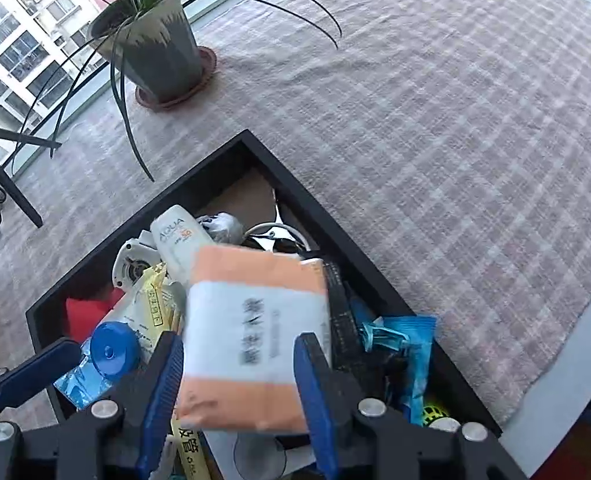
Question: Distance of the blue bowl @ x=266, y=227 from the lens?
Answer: No blue bowl in view

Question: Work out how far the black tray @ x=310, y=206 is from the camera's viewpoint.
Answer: 34.7 centimetres

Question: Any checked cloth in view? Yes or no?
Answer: Yes

